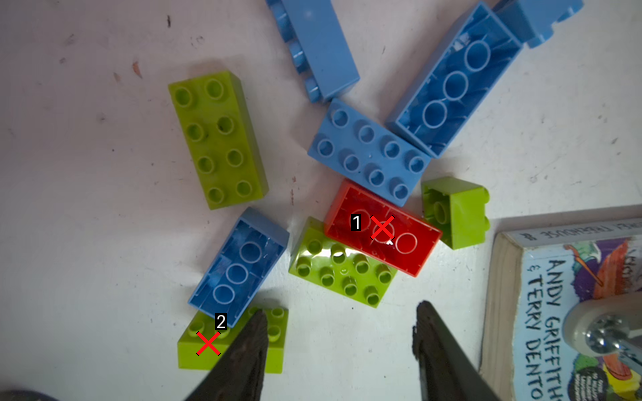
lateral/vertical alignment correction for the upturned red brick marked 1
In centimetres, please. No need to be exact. 4 cm right, then 1 cm up
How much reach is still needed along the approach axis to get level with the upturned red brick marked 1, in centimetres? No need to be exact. 5 cm
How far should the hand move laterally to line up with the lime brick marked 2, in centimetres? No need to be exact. 7 cm left
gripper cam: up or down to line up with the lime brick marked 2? down
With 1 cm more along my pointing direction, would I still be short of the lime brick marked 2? yes
